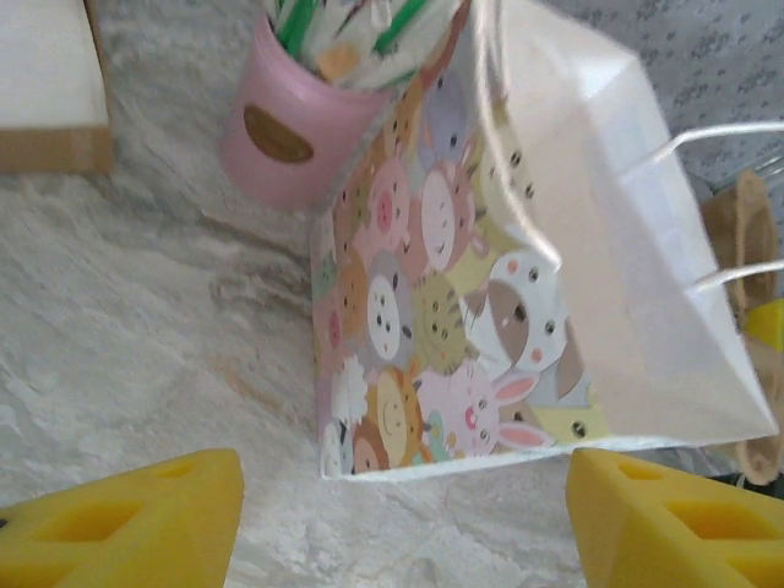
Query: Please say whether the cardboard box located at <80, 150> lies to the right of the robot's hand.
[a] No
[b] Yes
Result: [a] No
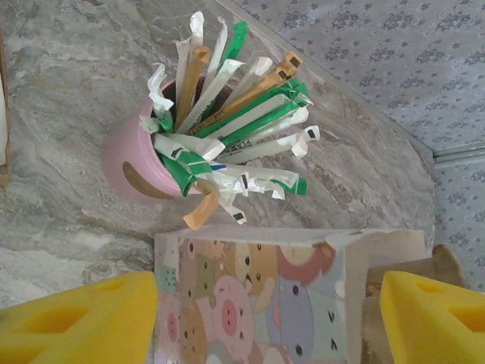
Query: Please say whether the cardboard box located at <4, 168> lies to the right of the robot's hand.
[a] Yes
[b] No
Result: [b] No
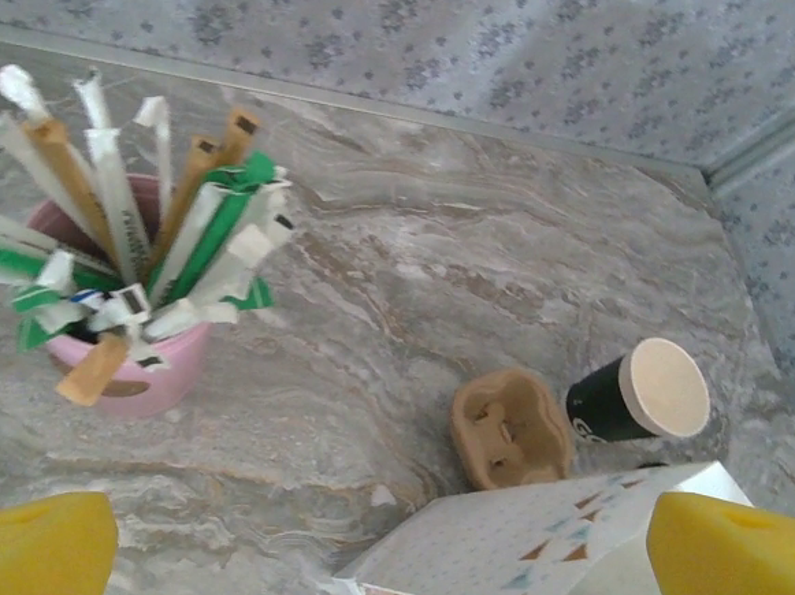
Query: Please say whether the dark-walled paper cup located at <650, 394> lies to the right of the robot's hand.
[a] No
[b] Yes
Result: [b] Yes
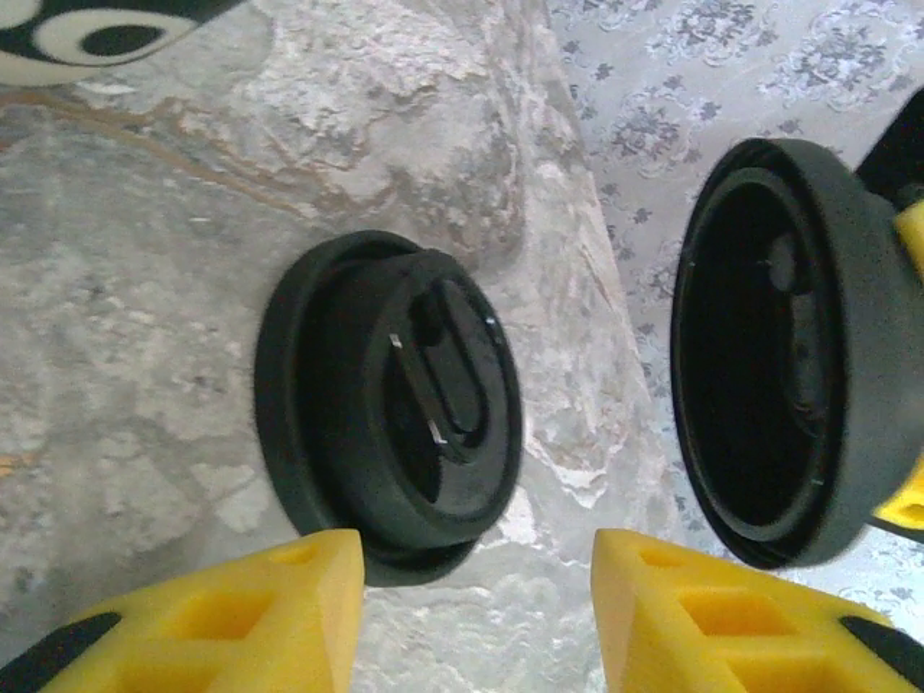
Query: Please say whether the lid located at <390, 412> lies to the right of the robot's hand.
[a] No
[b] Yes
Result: [a] No
